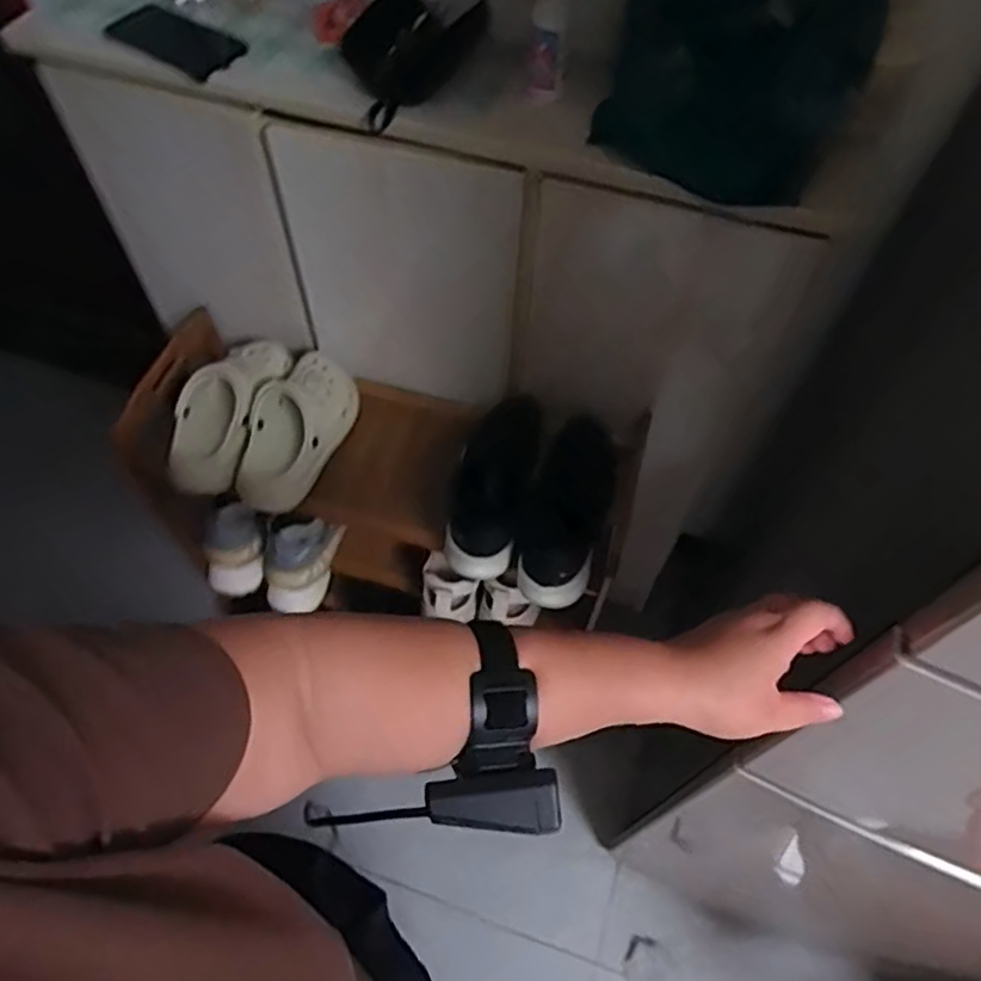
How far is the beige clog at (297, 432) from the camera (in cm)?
92.3
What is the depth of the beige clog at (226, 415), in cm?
90.4
